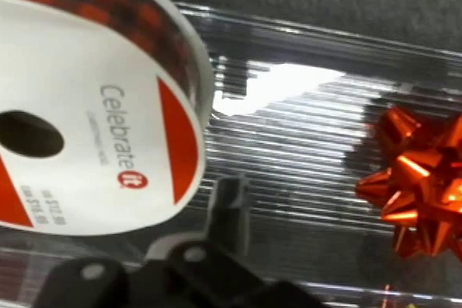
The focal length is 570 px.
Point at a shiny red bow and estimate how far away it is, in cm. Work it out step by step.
Pixel: (458, 183)
Endpoints: (453, 116), (454, 255)
Size in the image = √((454 − 453)² + (255 − 116)²) = 139 px
True size ≈ 5.0 cm
Distance = focal length × true size ÷ size in the image = 570 × 5.0 ÷ 139 = 20.5 cm
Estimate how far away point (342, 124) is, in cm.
21.2
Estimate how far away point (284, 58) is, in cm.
19.8
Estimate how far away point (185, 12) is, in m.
0.19
